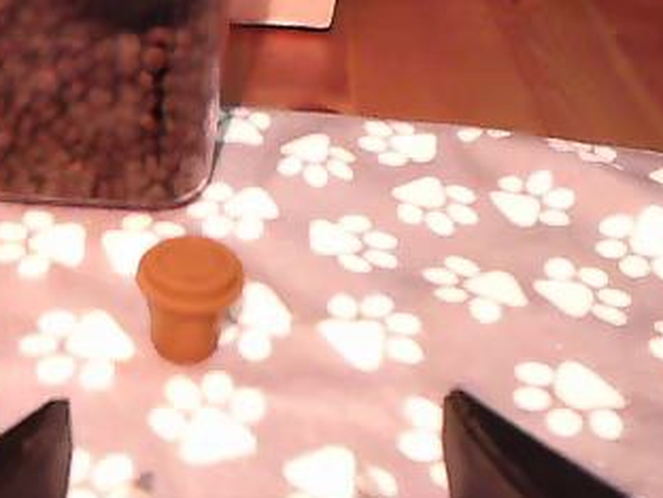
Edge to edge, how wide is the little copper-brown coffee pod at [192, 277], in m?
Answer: 0.027
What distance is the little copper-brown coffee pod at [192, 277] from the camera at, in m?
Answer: 0.270
